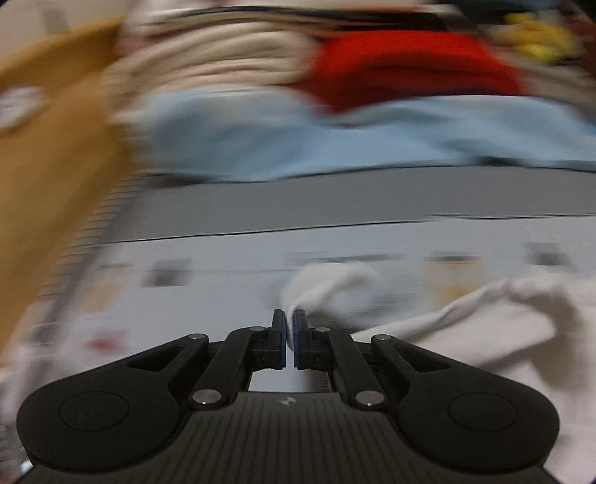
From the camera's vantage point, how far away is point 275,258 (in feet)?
1.339

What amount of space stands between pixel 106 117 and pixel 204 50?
15.07 inches

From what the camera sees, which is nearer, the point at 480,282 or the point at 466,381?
the point at 466,381

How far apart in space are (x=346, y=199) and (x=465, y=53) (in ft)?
1.368

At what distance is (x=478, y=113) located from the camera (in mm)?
426

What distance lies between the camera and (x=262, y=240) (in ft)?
1.456

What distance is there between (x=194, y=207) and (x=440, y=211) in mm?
485

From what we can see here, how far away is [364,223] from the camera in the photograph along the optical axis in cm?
41.3

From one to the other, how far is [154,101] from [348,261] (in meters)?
0.571

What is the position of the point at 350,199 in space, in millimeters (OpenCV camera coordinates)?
(103, -84, 462)

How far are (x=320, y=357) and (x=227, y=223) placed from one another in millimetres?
431

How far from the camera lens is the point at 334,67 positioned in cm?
48.4

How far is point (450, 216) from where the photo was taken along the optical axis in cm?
37.5

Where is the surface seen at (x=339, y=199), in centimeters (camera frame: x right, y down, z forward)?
(8.6, -8.5, 46.9)

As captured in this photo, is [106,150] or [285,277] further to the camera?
[106,150]

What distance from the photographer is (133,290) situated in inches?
17.10

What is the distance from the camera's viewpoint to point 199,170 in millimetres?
631

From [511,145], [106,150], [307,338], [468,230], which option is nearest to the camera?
[307,338]

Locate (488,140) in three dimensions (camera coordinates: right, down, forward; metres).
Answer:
(0.394, -0.215, 0.416)

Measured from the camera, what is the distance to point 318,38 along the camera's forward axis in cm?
52.9

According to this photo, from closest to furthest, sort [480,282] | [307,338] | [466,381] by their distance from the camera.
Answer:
[466,381]
[307,338]
[480,282]

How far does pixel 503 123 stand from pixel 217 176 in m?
0.669

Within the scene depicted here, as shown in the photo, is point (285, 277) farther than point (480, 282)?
Yes
